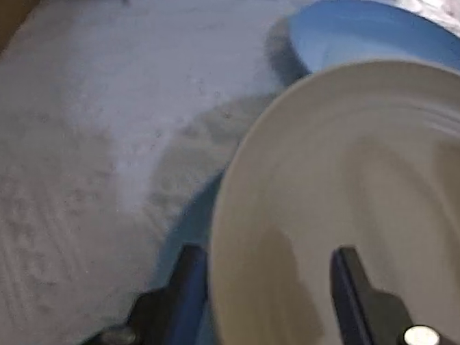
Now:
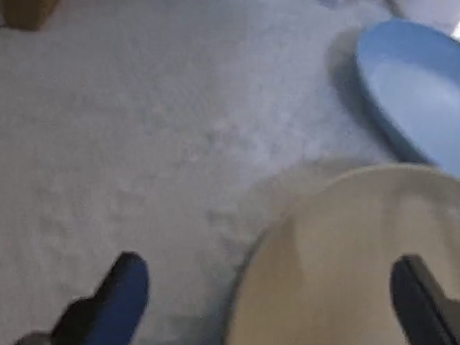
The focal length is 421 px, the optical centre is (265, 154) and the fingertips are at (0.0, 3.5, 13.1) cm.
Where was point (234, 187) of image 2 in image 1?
[183, 173]
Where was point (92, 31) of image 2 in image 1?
[43, 55]
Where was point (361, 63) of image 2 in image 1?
[296, 43]
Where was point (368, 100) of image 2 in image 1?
[303, 75]
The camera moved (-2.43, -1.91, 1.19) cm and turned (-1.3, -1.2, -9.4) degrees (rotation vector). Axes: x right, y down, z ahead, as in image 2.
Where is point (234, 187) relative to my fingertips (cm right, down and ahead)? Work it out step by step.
Match in image 1: (183, 173)
Lens distortion: small
With the camera's turn undone = (183, 173) rotated by (1.3, 1.2, 9.4) degrees = (191, 151)
Disparity in x = 191 - 234 = -43 px
Pixels from centre = 191 - 265 = -74 px
Depth = (focal length * move right - pixels from centre * move ahead) / disparity = (421 * (-2.43) - (-74) * 1.19) / (-43) = (-1023.03 - (-88.06)) / (-43) = -934.97 / (-43) = 21.7 cm
Right of the camera = (x - centre x) * depth / focal length = (234 - 265) * 21.7 / 421 = -1.6 cm
Down from the camera = (y - centre y) * depth / focal length = (187 - 154) * 21.7 / 421 = 1.7 cm
Offset = (right, down, depth) - fingertips = (-1.6, 1.7, 21.7) - (0.0, 3.5, 13.1) = (-1.6, -1.8, 8.6) cm
Would closing now pinch that exact spot? no
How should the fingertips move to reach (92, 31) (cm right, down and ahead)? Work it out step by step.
Match in image 1: (43, 55)
Lens distortion: too large to triangulate
Depth by eye ≈ 25.9 cm
Right of the camera ≈ -11.7 cm
Down from the camera ≈ -8.3 cm
Offset = (right, down, depth) - fingertips = (-11.7, -8.3, 25.9) - (0.0, 3.5, 13.1) = (-11.7, -11.8, 12.8) cm
Would closing now pinch that exact spot? no
